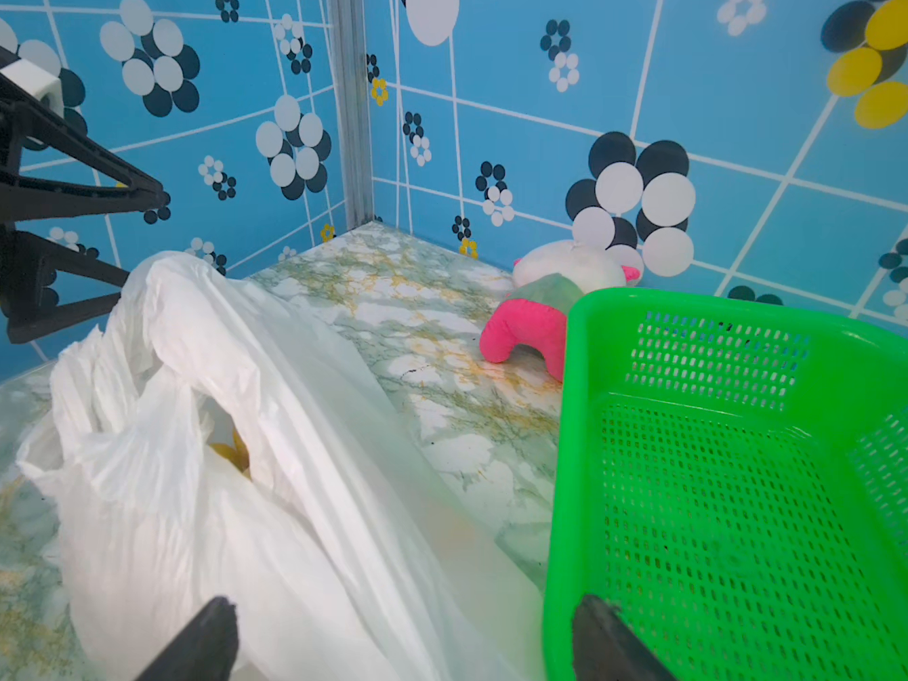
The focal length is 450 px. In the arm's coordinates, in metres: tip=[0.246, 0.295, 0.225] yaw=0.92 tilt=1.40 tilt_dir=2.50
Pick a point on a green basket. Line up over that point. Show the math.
Green basket: at (789, 466)
Spot straight below the gripper: below the image
Gap right in the image ≈ 0.323 m
Gap up in the image ≈ 0.207 m
Image right, in the arm's axes = (cos(yaw), sin(yaw)) = (cos(0.92), sin(0.92)) = (0.606, 0.796)
Image up, in the arm's axes = (-sin(yaw), cos(yaw)) = (-0.796, 0.606)
Move = gap right × image right + gap up × image up = 0.323 × (0.606, 0.796) + 0.207 × (-0.796, 0.606) = (0.031, 0.383) m
Goal = tip + move = (0.246, 0.295) + (0.031, 0.383) = (0.277, 0.678) m
Length of the move = √(0.031² + 0.383²) = 0.384 m
Already lined up (within 0.02 m)? 0.384 ≥ 0.02, so no
